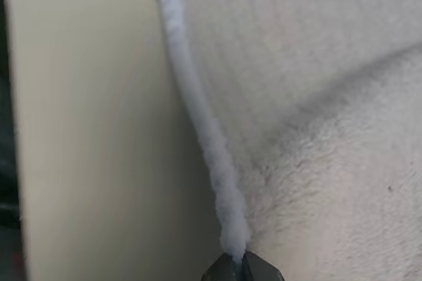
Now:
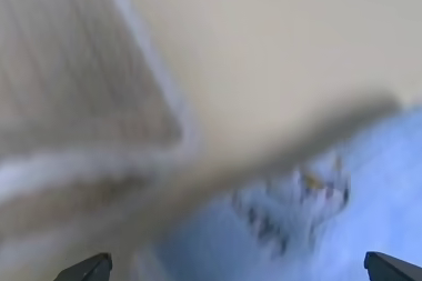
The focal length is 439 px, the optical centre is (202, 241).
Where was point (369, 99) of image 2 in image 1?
out of view
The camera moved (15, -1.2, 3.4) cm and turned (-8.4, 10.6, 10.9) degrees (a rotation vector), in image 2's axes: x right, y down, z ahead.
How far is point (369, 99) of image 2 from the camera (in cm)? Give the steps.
In image 1: out of view, so can't triangulate
Estimated depth ≈ 20.6 cm
